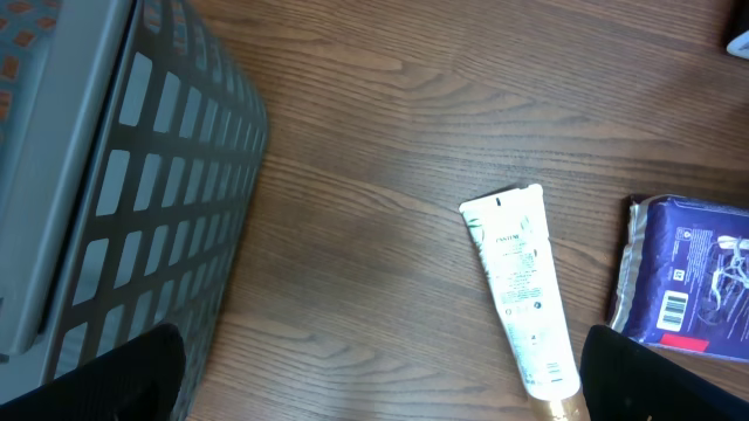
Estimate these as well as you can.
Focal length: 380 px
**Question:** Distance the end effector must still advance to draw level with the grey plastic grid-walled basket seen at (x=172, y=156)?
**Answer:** The along-axis distance from the fingertips to the grey plastic grid-walled basket works out to 104 mm.

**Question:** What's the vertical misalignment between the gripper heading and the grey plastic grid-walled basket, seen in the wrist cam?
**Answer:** To bring the jaws onto the grey plastic grid-walled basket vertically in the wrist view, the gripper should travel 16 mm up.

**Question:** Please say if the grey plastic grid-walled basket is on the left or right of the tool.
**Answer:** To bring the tool in line with the grey plastic grid-walled basket, nudge it left.

